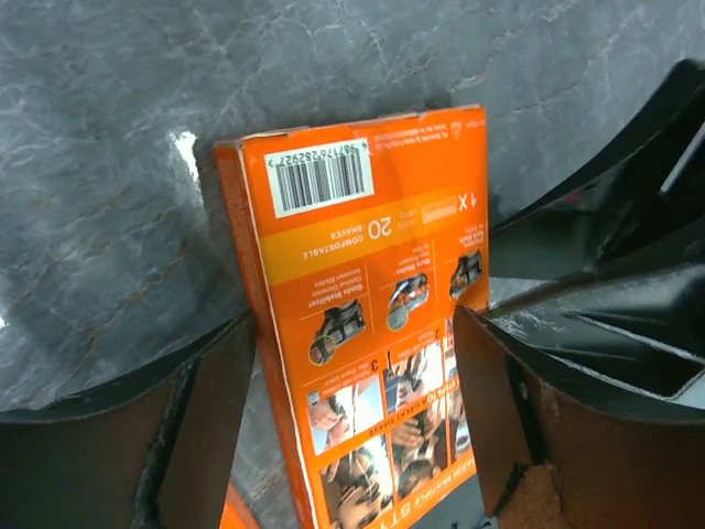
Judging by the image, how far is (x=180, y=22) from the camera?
12.0 cm

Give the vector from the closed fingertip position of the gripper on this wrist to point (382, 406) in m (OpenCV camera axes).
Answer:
(0.011, 0.034, 0.014)

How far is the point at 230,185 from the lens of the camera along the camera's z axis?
0.415 ft

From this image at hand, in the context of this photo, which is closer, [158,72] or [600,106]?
[158,72]

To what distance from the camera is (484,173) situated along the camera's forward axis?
0.169 metres

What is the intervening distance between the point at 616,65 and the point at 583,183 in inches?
5.08

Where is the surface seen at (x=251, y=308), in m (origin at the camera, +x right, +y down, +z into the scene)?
(-0.036, 0.014, 0.144)

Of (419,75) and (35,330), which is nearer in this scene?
(35,330)

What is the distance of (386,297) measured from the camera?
153 mm

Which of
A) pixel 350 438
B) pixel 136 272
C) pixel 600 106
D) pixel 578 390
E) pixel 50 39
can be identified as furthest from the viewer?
pixel 600 106

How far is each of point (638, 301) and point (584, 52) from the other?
0.154 meters

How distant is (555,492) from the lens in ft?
0.200

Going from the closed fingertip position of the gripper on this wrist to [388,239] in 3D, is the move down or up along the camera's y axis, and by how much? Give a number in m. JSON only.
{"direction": "up", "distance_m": 0.028}

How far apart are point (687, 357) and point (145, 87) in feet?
0.657

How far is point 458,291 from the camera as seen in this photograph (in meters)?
0.175

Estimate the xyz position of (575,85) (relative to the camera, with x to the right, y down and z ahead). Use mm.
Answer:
(119, -99, 234)

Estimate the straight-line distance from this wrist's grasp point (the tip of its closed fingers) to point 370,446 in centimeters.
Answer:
5.3

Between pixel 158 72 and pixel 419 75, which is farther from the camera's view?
pixel 419 75

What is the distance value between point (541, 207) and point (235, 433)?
15.0 centimetres

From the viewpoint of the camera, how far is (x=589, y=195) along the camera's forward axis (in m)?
0.176

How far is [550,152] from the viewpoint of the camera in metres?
0.233

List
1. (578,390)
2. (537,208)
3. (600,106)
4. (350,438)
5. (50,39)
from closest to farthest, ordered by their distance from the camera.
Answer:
(578,390) → (50,39) → (350,438) → (537,208) → (600,106)

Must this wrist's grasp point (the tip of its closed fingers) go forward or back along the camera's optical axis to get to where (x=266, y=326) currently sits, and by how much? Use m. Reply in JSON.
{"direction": "back", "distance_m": 0.023}

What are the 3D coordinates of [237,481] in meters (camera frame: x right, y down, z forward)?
(-0.027, 0.048, 0.097)

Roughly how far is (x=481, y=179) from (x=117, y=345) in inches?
5.52

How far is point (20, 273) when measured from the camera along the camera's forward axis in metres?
0.112

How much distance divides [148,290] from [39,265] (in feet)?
0.093
